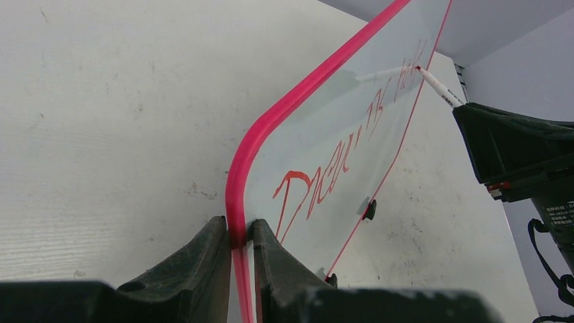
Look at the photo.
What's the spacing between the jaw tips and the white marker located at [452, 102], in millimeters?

roughly 308 mm

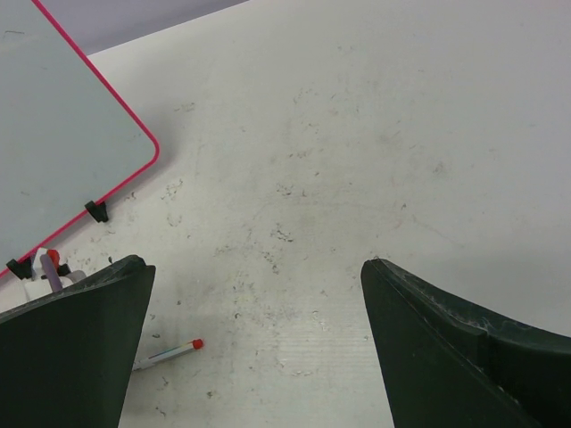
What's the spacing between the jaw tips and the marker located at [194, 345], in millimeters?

roughly 304 mm

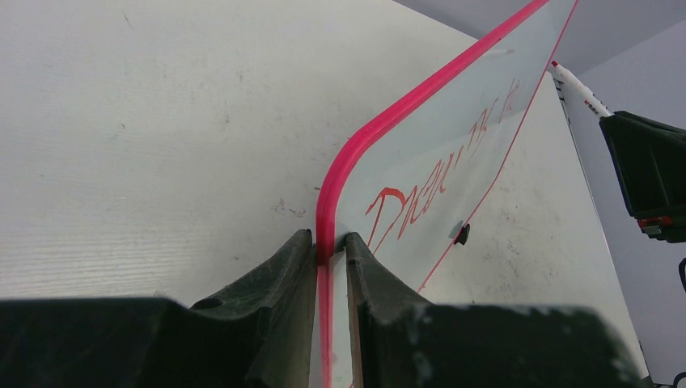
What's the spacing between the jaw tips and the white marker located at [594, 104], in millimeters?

roughly 271 mm

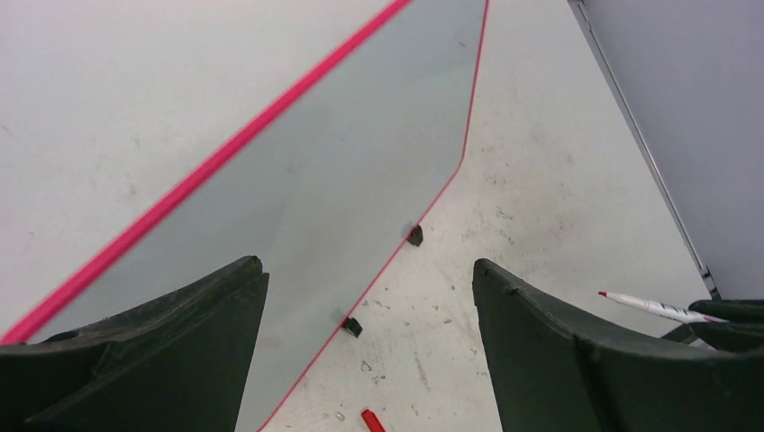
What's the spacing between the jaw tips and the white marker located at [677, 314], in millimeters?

roughly 271 mm

